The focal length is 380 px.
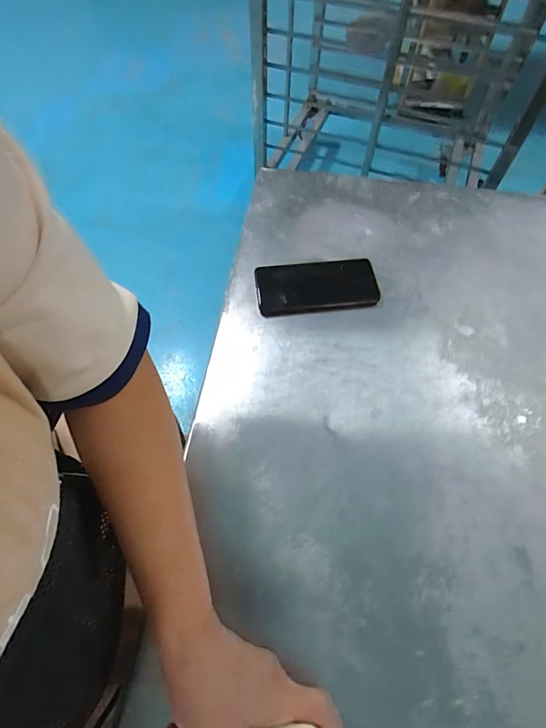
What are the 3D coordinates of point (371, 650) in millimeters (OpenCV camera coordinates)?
(83, 242, 324)

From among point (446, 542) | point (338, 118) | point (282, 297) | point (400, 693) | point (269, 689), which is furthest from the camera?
point (338, 118)

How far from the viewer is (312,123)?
6.104ft

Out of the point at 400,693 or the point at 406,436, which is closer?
the point at 400,693

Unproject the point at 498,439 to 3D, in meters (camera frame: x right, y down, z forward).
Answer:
(0.248, 0.083, 0.421)

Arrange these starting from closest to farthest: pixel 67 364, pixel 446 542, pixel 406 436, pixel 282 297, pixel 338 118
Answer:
pixel 67 364 < pixel 446 542 < pixel 406 436 < pixel 282 297 < pixel 338 118

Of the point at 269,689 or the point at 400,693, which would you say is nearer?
the point at 269,689

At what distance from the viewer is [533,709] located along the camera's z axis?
0.31 meters

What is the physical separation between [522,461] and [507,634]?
0.17m

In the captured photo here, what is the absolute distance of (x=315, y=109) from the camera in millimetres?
1755

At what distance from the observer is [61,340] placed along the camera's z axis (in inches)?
8.78

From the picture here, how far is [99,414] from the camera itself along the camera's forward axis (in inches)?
10.48

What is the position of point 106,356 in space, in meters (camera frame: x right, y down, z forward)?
(-0.111, -0.005, 0.255)

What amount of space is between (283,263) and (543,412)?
14.37 inches

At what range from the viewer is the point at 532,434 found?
424 mm

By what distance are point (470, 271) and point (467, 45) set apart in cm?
175.2

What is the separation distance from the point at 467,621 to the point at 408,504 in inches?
4.04

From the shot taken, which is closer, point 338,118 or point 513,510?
point 513,510

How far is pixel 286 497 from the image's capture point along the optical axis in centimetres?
38.5

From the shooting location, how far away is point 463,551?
36.2 cm

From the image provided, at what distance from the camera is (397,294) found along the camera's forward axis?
0.51 metres

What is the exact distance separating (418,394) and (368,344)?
83mm

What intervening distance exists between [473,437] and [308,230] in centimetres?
36.1
